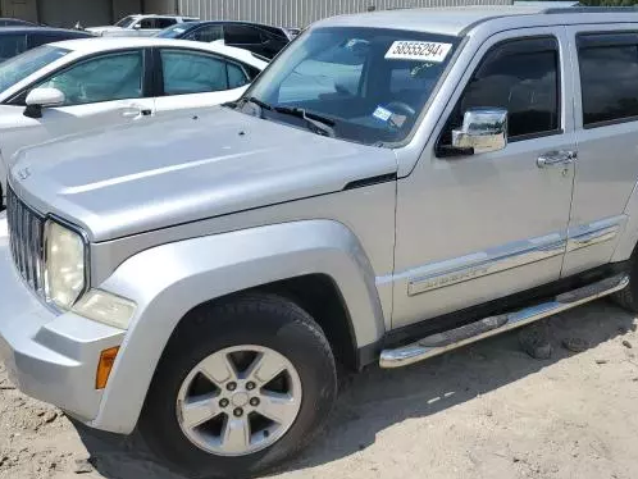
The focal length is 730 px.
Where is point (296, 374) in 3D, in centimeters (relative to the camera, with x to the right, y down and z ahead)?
(-9, 57, 307)

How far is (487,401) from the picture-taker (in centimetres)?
381

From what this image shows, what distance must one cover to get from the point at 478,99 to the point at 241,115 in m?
1.26

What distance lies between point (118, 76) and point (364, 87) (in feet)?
11.5

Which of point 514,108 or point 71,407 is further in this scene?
point 514,108

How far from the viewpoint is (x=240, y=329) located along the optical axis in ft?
9.41

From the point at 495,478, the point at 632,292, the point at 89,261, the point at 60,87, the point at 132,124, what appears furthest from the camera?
the point at 60,87

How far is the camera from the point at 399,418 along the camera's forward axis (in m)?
3.64

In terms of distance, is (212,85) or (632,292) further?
(212,85)

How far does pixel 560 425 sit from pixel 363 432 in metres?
1.00

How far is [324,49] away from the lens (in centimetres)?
415

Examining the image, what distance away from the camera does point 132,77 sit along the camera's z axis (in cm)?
652

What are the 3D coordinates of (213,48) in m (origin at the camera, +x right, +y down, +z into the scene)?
(-1.02, -1.85, 7.09)

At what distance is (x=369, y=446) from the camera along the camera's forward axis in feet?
11.2

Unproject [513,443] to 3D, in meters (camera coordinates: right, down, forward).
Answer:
(0.93, 0.98, 3.45)

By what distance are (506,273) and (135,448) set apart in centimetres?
202

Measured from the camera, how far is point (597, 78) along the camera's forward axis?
403 centimetres

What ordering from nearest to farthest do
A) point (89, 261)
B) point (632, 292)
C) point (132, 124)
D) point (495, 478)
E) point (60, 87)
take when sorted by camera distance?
1. point (89, 261)
2. point (495, 478)
3. point (132, 124)
4. point (632, 292)
5. point (60, 87)

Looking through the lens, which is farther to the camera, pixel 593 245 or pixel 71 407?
pixel 593 245

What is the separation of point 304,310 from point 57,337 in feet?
3.28

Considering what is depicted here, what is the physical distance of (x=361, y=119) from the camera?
138 inches

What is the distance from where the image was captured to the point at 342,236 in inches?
121

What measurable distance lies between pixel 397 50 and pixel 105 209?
5.70ft
